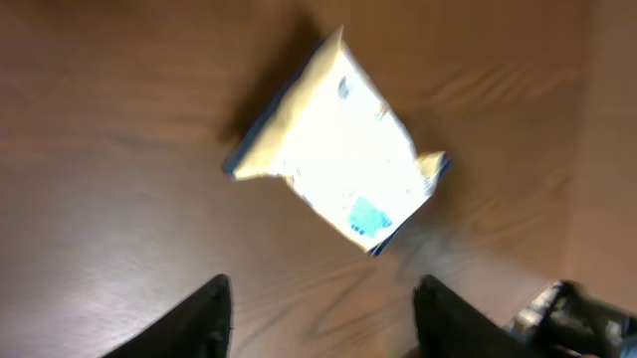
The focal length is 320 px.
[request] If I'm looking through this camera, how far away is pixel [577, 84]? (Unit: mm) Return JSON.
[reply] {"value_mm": 647}
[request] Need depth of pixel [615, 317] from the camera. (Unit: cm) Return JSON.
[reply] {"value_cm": 30}
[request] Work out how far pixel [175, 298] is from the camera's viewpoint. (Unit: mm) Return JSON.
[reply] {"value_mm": 264}
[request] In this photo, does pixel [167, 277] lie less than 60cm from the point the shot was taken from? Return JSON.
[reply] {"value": true}
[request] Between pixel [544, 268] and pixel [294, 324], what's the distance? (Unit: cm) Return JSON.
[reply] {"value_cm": 66}
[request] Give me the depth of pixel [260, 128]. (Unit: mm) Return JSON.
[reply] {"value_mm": 241}
